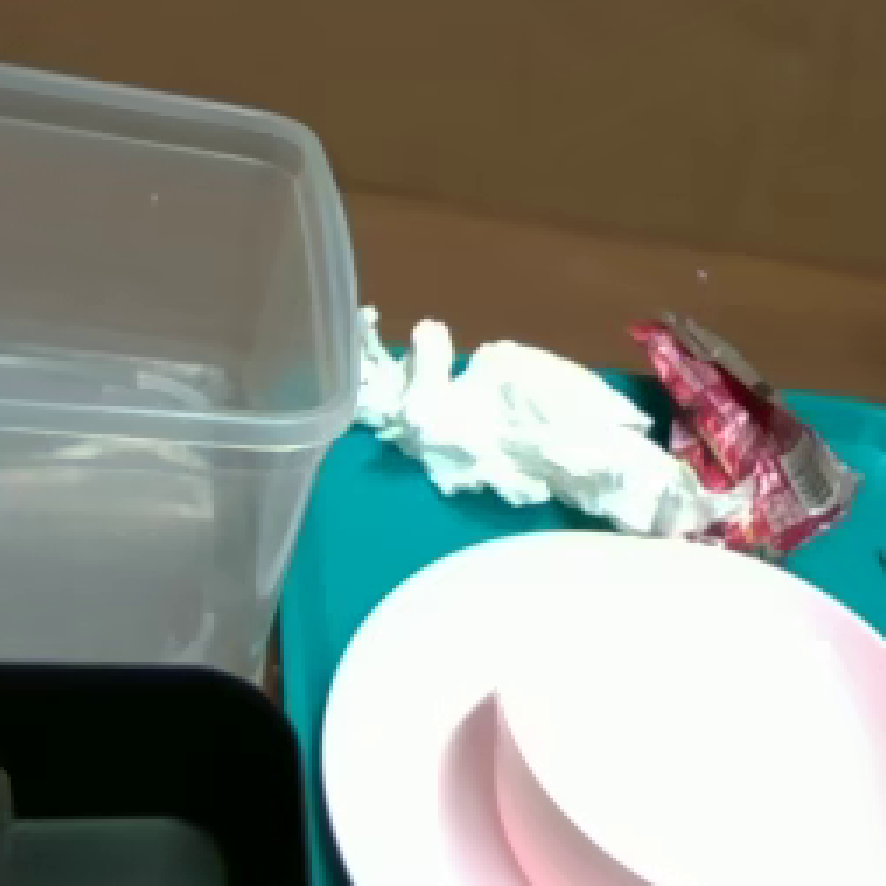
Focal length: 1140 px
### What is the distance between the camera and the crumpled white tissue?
approximately 41.0 centimeters

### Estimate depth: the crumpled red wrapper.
approximately 42.7 centimeters

